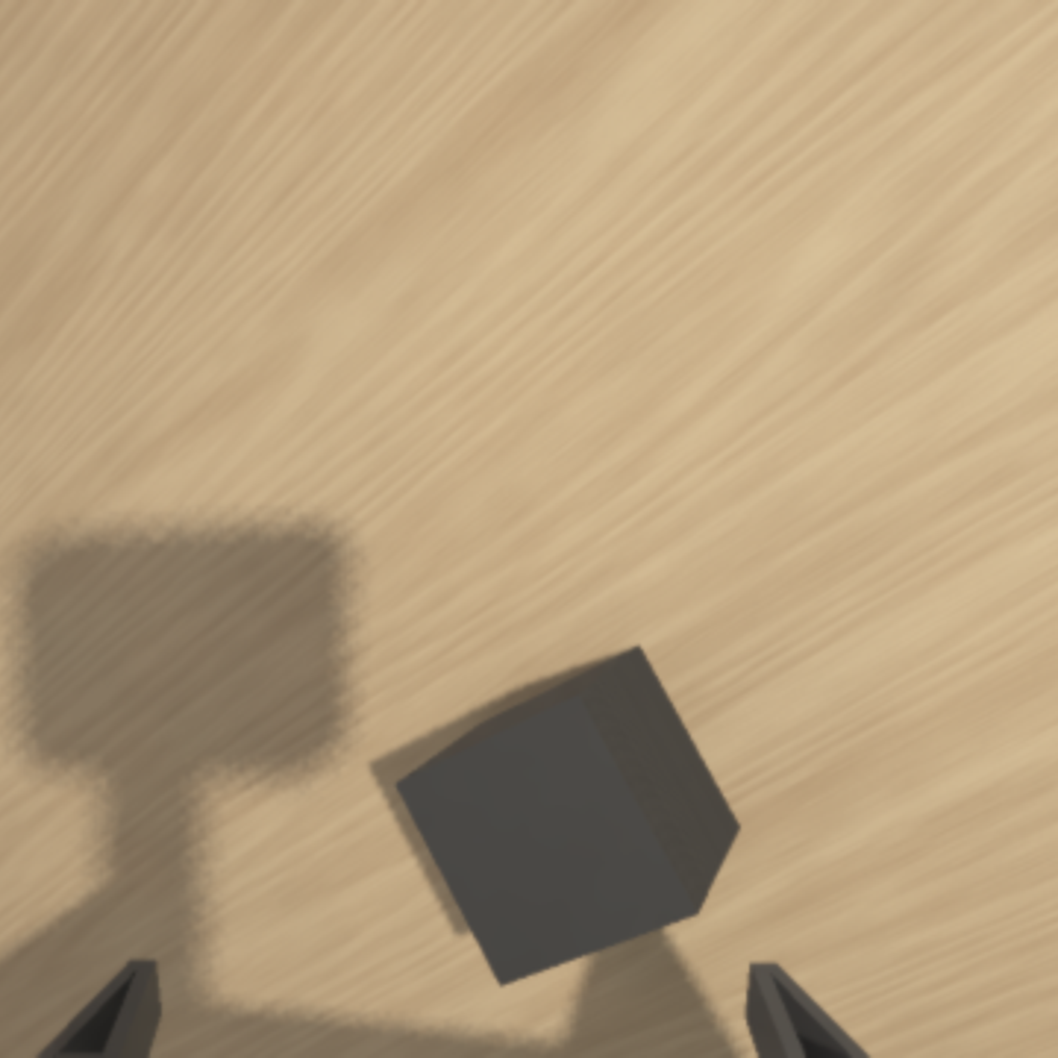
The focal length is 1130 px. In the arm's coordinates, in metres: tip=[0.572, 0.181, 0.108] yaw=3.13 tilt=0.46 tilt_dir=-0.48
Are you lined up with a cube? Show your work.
Cube: at (574, 821)
Where the gripper would land: (538, 883)
Offset right in the image ≈ 0.006 m
Offset up in the image ≈ 0.010 m
Image right, in the arm's axes = (cos(yaw), sin(yaw)) = (cos(3.13), sin(3.13)) = (-1.000, 0.012)
Image up, in the arm's axes = (-sin(yaw), cos(yaw)) = (-0.012, -1.000)
Move = offset right × image right + offset up × image up = 0.006 × (-1.000, 0.012) + 0.010 × (-0.012, -1.000) = (-0.006, -0.010) m
Target = tip + move = (0.572, 0.181) + (-0.006, -0.010) = (0.566, 0.171) m
Distance to move = √((-0.006)² + (-0.010)²) = 0.012 m
Lined up (within 0.02 m)? 0.012 < 0.02, so yes
